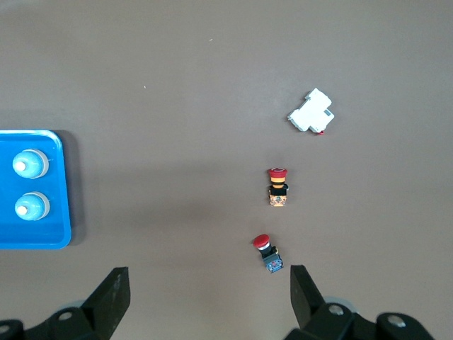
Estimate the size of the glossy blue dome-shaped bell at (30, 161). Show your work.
Physical size: about 6.2 cm
Endpoints: (30, 149), (30, 178)
Size in the image = 178 - 149 = 29 px
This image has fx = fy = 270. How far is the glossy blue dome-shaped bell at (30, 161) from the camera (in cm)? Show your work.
Distance = focal length * physical size / size in the image = 270 * 6.2 / 29 = 57.7 cm
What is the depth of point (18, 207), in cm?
57.8
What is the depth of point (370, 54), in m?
0.545
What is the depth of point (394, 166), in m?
0.578
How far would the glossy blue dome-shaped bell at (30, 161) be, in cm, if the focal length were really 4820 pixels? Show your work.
Distance = focal length * physical size / size in the image = 4820 * 6.2 / 29 = 1030.5 cm
